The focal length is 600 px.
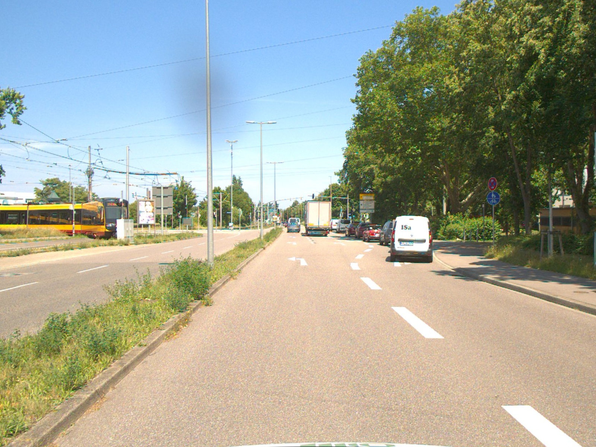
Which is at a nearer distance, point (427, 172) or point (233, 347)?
point (233, 347)

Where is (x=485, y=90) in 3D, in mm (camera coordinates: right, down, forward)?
(11177, -7538, 35413)

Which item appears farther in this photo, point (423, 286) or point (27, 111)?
point (27, 111)

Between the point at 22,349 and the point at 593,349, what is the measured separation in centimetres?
665

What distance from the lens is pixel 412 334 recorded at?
836 cm

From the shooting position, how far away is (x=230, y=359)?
22.4 feet

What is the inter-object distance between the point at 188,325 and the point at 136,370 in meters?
2.63

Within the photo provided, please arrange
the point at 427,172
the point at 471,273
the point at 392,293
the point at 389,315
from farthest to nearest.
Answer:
the point at 427,172 → the point at 471,273 → the point at 392,293 → the point at 389,315

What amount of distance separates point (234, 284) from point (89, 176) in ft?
228

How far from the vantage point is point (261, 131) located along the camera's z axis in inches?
1819

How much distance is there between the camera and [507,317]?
32.8ft

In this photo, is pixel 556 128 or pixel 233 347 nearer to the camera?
pixel 233 347

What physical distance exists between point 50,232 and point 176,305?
2149 inches

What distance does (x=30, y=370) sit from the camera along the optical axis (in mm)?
5953

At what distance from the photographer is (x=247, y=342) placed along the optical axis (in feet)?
25.6

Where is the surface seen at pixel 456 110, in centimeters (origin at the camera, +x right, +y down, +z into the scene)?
(924, -629, 3471)

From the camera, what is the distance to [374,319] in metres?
9.70

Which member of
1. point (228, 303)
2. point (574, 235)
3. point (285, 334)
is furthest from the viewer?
point (574, 235)

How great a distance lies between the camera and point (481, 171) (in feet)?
127

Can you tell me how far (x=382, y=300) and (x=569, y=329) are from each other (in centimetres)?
407

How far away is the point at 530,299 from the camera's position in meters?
12.7

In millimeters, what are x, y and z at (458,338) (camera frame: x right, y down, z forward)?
(2195, 1506, 8183)

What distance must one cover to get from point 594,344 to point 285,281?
9.12 metres
